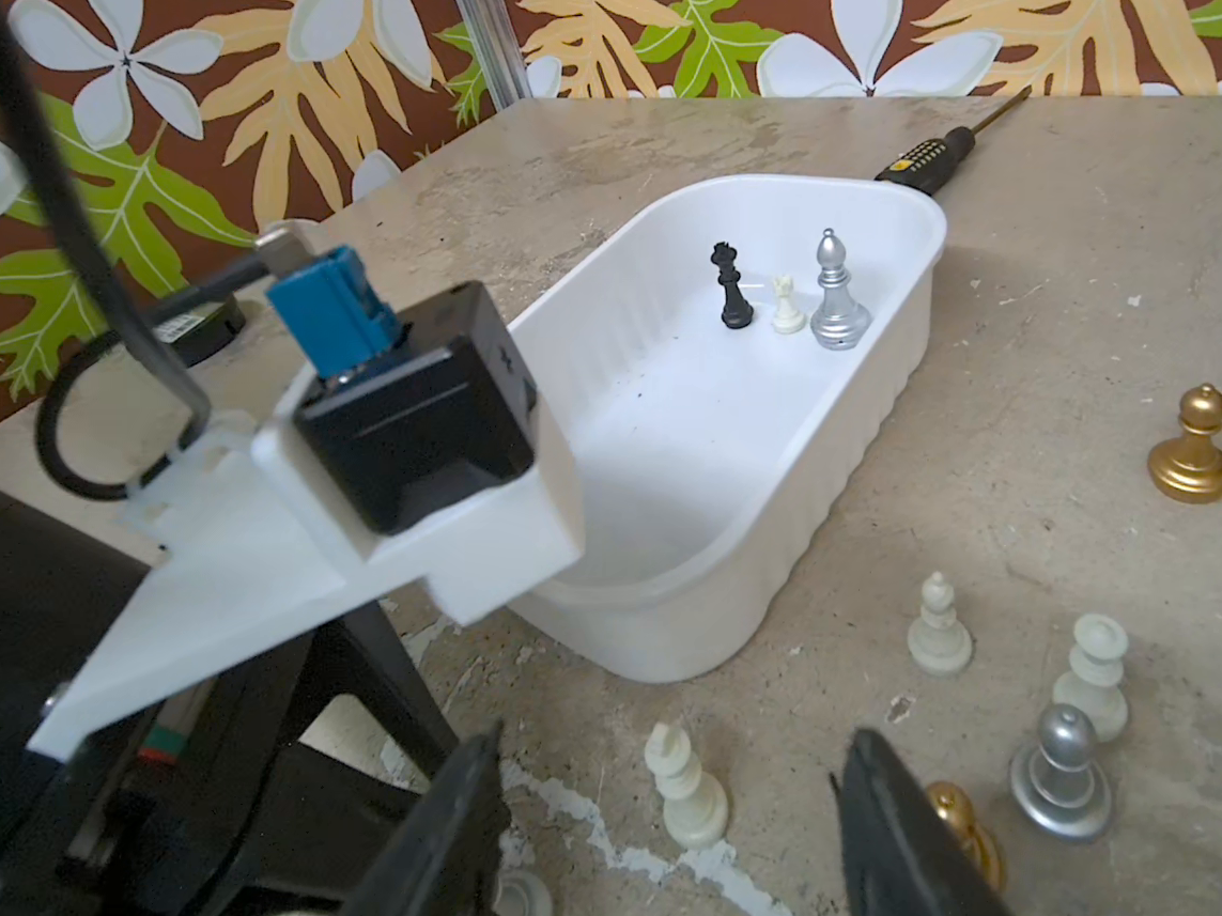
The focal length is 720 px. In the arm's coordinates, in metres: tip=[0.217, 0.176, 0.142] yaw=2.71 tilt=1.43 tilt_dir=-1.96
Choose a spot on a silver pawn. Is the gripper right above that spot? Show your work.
Silver pawn: at (1058, 779)
Where the gripper would land: below the image
Offset right in the image ≈ 0.074 m
Offset up in the image ≈ 0.047 m
Image right, in the arm's axes = (cos(yaw), sin(yaw)) = (cos(2.71), sin(2.71)) = (-0.908, 0.418)
Image up, in the arm's axes = (-sin(yaw), cos(yaw)) = (-0.418, -0.908)
Move = offset right × image right + offset up × image up = 0.074 × (-0.908, 0.418) + 0.047 × (-0.418, -0.908) = (-0.087, -0.012) m
Goal = tip + move = (0.217, 0.176) + (-0.087, -0.012) = (0.130, 0.164) m
Length of the move = √((-0.087)² + (-0.012)²) = 0.088 m
Lined up (within 0.02 m)? 0.088 ≥ 0.02, so no
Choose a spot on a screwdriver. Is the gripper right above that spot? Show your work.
Screwdriver: at (938, 160)
Where the gripper would land: below the image
Offset right in the image ≈ 0.142 m
Offset up in the image ≈ 0.385 m
Image right, in the arm's axes = (cos(yaw), sin(yaw)) = (cos(2.71), sin(2.71)) = (-0.908, 0.418)
Image up, in the arm's axes = (-sin(yaw), cos(yaw)) = (-0.418, -0.908)
Move = offset right × image right + offset up × image up = 0.142 × (-0.908, 0.418) + 0.385 × (-0.418, -0.908) = (-0.290, -0.290) m
Goal = tip + move = (0.217, 0.176) + (-0.290, -0.290) = (-0.073, -0.114) m
Length of the move = √((-0.290)² + (-0.290)²) = 0.410 m
Lined up (within 0.02 m)? 0.410 ≥ 0.02, so no
